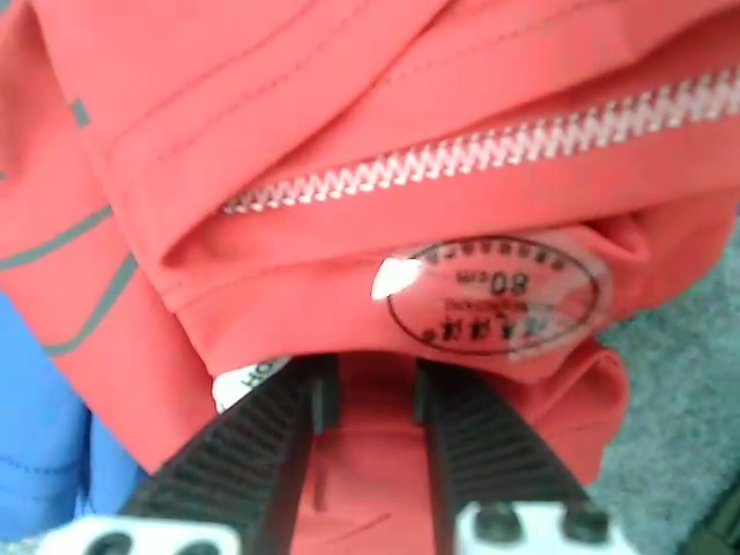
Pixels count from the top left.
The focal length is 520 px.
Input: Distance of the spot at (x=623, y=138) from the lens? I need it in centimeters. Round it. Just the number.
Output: 8
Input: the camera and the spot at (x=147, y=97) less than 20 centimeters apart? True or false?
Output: True.
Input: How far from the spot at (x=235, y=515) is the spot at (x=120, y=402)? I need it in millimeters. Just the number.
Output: 53
